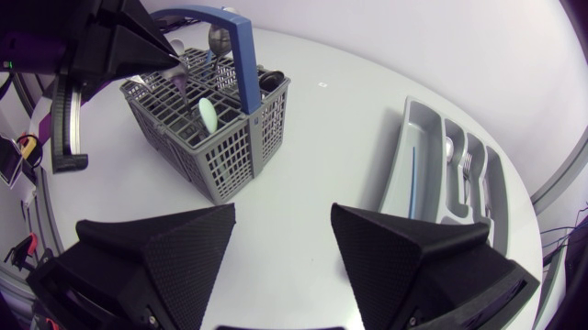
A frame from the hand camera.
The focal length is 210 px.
[request] Give the depth of the surface at x=312, y=204 relative to the camera. Give it in centimetres. No need to be exact. Reply in plain English.
[reply] The camera is 27 cm from the surface at x=312, y=204.
[request] If I drew a straight line from the surface at x=288, y=133 to the surface at x=312, y=204, how long would it be? Give it in centimetres. No need to be exact. Reply in plain English.
[reply] Around 13 cm.
[request] Which is nearest the camera out of the surface at x=241, y=107 and the surface at x=124, y=57? Reply in plain English.
[reply] The surface at x=124, y=57 sits closer.
[request] Given the surface at x=330, y=49 and the surface at x=288, y=133, return the one closer to the camera. Reply in plain English.
[reply] The surface at x=288, y=133 is closest.
[request] How far does the camera sit from the surface at x=134, y=187? Give it in centimetres. No need to be exact. Reply in plain English.
[reply] 26 cm.
